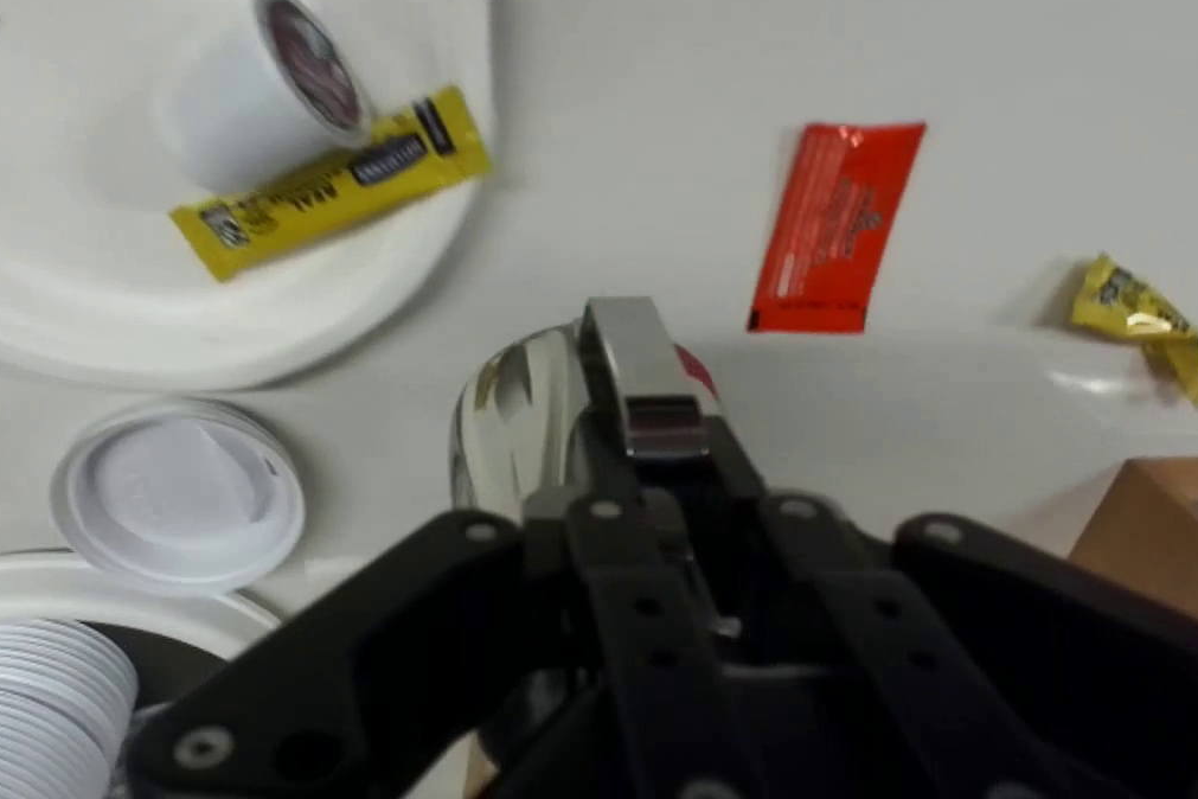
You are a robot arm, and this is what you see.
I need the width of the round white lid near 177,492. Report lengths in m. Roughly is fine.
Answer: 0.10 metres, roughly.
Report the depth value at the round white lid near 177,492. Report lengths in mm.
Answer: 349 millimetres.
